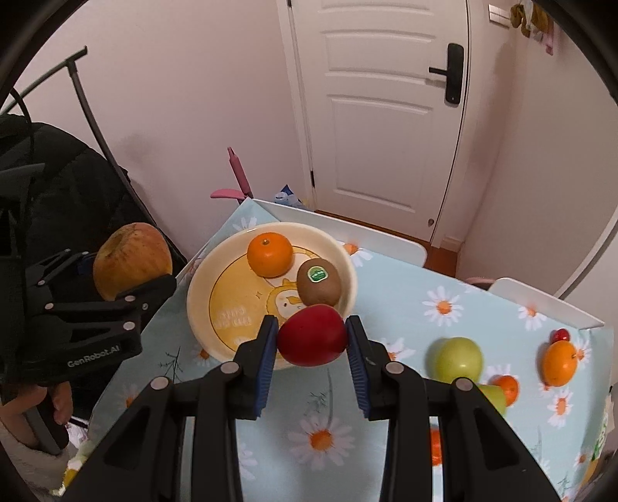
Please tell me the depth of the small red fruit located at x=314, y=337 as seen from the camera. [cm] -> approx. 10.3cm
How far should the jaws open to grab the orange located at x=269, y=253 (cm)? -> approx. 5.6cm
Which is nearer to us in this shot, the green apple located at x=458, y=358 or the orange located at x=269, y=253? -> the green apple
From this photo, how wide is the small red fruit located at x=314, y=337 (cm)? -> approx. 3.3cm
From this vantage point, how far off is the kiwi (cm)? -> approx. 24.5cm
